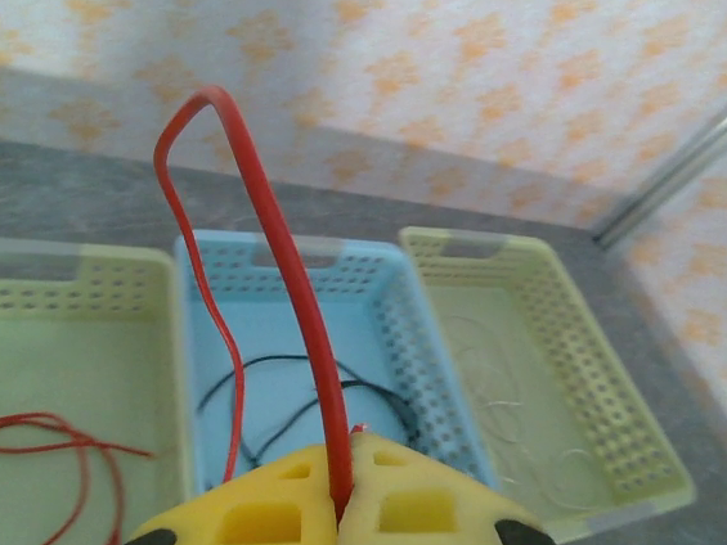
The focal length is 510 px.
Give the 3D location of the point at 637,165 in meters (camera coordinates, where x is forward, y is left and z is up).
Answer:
(0.750, -0.398, 0.156)

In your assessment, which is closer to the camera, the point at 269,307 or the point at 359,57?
the point at 269,307

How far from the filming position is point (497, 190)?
720 mm

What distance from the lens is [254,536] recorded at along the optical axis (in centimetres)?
7.0

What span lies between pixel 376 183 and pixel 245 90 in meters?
0.211

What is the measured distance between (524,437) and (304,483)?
1.599 feet

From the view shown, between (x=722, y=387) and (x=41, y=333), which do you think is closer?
(x=41, y=333)

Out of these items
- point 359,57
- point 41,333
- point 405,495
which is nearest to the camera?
point 405,495

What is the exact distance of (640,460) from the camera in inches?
19.14

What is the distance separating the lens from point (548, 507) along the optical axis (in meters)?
0.471

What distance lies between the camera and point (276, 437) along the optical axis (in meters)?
0.399

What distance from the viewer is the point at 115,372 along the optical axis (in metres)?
0.378

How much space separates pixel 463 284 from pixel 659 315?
1.254 feet

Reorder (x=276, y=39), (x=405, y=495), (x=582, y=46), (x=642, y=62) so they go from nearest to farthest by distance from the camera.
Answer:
1. (x=405, y=495)
2. (x=276, y=39)
3. (x=582, y=46)
4. (x=642, y=62)

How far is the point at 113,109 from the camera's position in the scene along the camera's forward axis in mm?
480

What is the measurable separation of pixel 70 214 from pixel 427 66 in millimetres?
381

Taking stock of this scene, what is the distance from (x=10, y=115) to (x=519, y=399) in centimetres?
57.2

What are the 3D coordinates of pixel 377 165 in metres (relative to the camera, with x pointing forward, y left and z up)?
(0.626, -0.017, 0.132)

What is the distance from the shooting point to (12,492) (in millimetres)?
306

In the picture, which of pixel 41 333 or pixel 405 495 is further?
pixel 41 333

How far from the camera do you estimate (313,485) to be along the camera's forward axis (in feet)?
0.237

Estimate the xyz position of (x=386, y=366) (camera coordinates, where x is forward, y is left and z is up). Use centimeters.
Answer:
(48.5, -2.2, -9.1)

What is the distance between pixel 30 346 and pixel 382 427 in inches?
11.40
